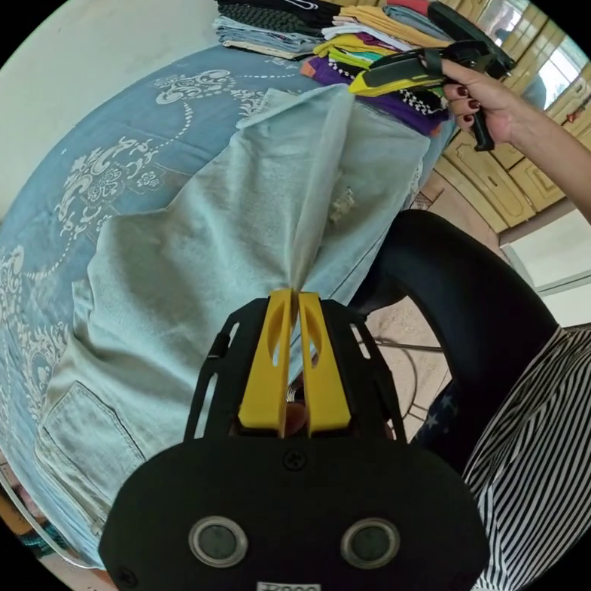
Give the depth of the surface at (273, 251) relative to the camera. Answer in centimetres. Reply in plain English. The distance from the camera to the surface at (273, 251) is 41.7 centimetres.
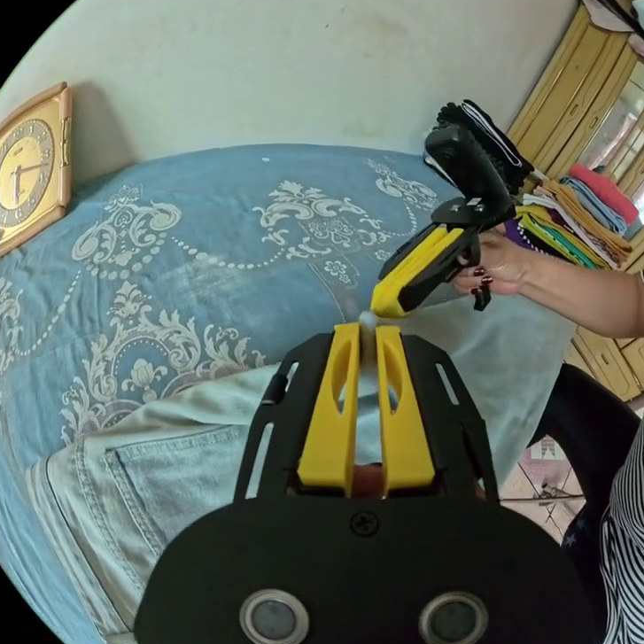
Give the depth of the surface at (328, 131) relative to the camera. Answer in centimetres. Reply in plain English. The distance from the camera to the surface at (328, 131) is 114.1 centimetres.
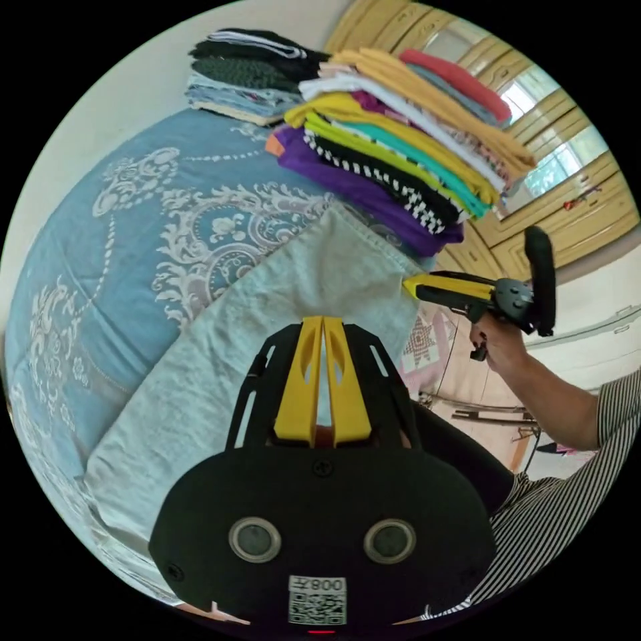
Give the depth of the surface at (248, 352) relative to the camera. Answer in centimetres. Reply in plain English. The distance from the camera to the surface at (248, 352) is 32.8 centimetres.
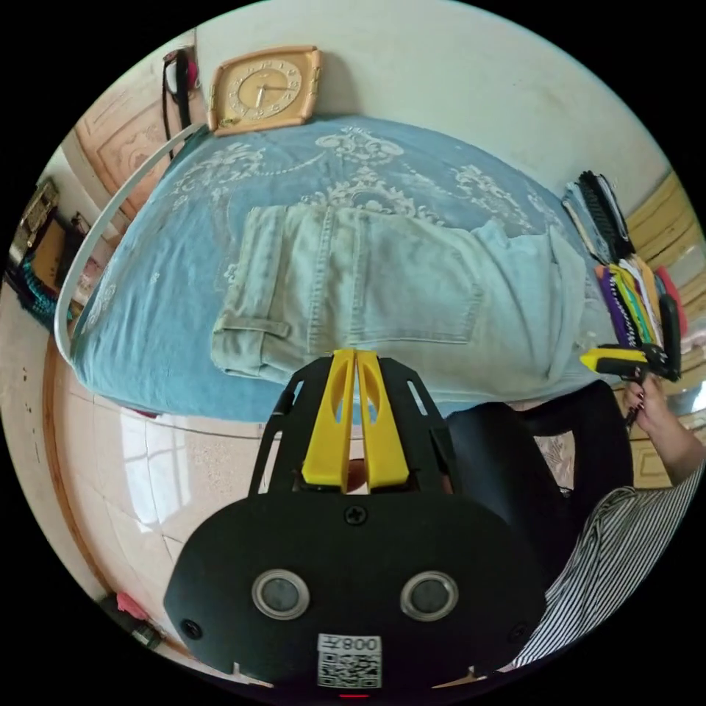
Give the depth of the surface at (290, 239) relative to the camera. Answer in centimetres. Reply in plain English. The distance from the camera to the surface at (290, 239) is 36.3 centimetres.
